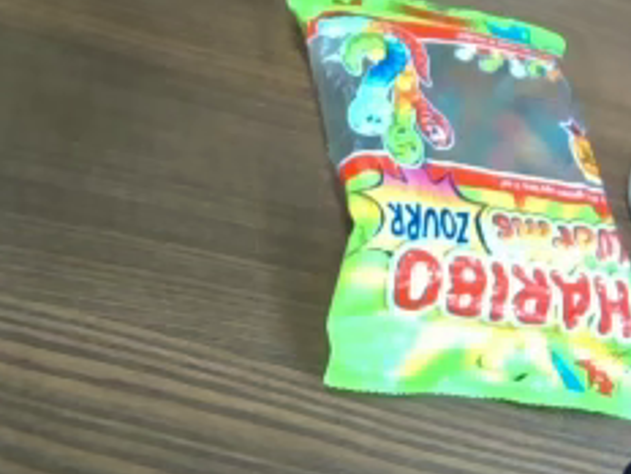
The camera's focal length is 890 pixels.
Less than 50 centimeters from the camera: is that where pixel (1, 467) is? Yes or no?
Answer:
Yes
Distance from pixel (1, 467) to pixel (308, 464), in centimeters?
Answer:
10.1 centimeters
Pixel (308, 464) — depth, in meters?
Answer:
0.299 meters
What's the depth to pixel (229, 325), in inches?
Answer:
12.3 inches
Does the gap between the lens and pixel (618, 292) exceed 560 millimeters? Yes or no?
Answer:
No
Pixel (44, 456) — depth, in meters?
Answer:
0.263 meters
